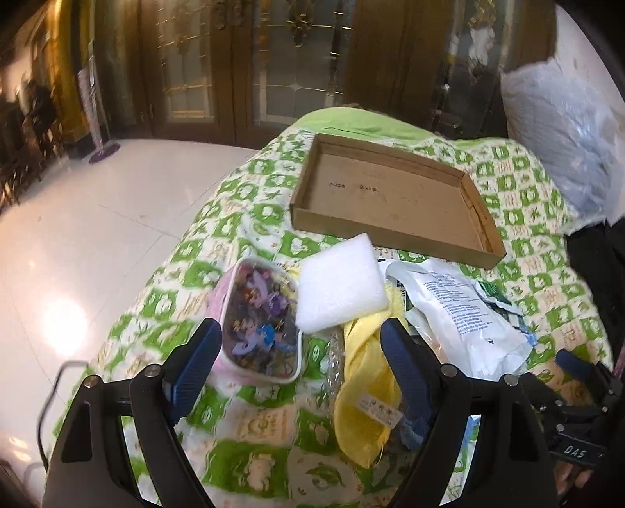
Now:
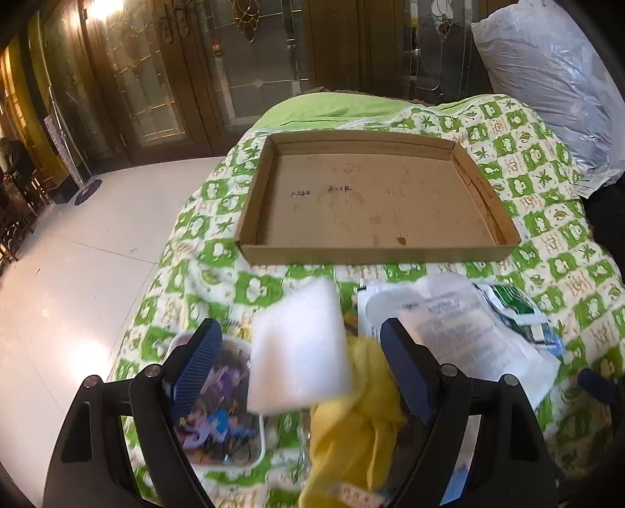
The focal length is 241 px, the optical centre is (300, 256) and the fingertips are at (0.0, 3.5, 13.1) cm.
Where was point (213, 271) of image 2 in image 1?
[263, 225]
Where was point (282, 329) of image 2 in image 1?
[333, 264]
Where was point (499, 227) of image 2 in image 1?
[489, 242]
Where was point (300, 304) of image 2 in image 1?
[346, 248]
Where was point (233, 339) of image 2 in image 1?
[284, 273]
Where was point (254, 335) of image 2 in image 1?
[301, 271]
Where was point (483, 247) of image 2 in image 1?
[475, 250]
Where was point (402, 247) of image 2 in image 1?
[414, 235]
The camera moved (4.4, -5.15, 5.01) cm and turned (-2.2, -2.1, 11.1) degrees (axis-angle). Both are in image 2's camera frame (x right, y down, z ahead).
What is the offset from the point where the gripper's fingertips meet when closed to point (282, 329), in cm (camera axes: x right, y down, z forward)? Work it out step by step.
Same point in image 1: (333, 264)
Lens distortion: small
Corrected for the turn = (333, 264) rotated by (2.2, 2.1, -11.1) degrees = (342, 247)
Parallax in y = 247 - 329 = -82 px
Pixels from centre = 247 - 256 = -9 px
Depth = (focal length × move down - pixels from centre × move ahead) / parallax = (241 × (-5.15) - (-9) × 5.01) / (-82) = (-1241.15 - (-45.09)) / (-82) = -1196.06 / (-82) = 14.6 cm
Right of the camera ≈ -1.1 cm
Down from the camera ≈ 4.6 cm
Offset = (right, down, depth) - fingertips = (-1.1, 4.6, 14.6) - (0.0, 3.5, 13.1) = (-1.1, 1.1, 1.5) cm
Between the fingers? maybe
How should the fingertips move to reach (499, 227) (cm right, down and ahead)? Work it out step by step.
Same point in image 1: (489, 242)
Lens distortion: too large to triangulate
Depth ≈ 21.9 cm
Right of the camera ≈ 24.3 cm
Down from the camera ≈ -3.5 cm
Offset = (right, down, depth) - fingertips = (24.3, -3.5, 21.9) - (0.0, 3.5, 13.1) = (24.3, -7.0, 8.8) cm
Between the fingers? no
